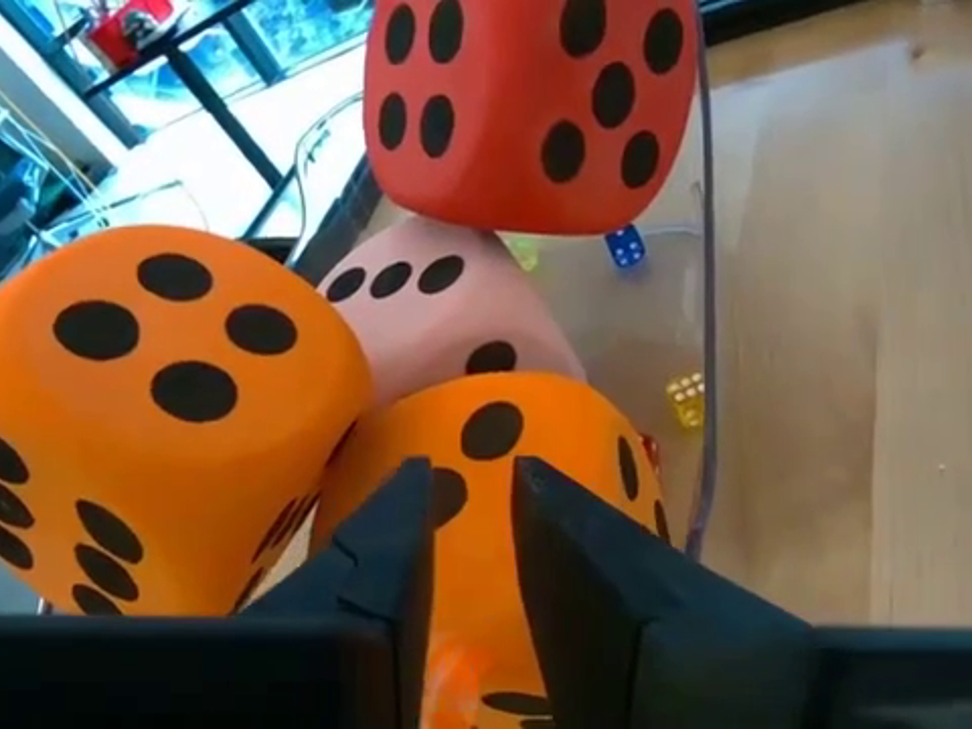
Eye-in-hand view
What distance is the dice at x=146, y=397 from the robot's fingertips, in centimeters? ~7.1 centimeters
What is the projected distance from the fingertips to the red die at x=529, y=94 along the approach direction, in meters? ~0.092 meters
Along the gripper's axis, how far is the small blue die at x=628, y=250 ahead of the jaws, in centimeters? ~19.6 centimeters
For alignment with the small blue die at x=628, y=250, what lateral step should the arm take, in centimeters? 9.0 centimeters right
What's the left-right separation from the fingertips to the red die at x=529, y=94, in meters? 0.023 meters right
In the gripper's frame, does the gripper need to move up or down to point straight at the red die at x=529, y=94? up
